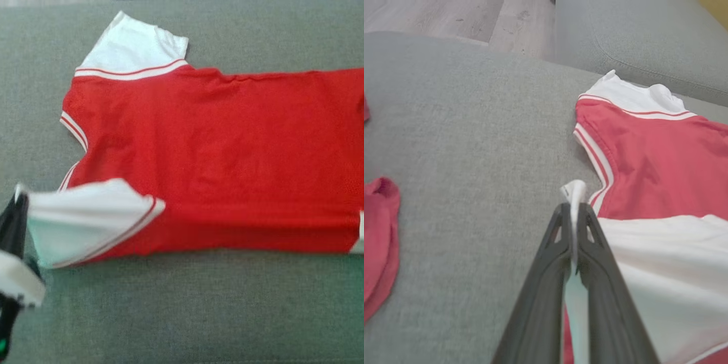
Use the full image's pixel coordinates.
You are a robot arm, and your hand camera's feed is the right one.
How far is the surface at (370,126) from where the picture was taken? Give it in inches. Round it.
The depth is 9 in.
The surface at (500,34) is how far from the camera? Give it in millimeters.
1149 mm, roughly.
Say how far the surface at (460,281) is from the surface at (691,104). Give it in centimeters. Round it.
The distance is about 39 cm.
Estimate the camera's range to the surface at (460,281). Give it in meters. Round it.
0.16 m.
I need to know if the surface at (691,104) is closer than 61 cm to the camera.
yep
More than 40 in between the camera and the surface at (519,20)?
yep
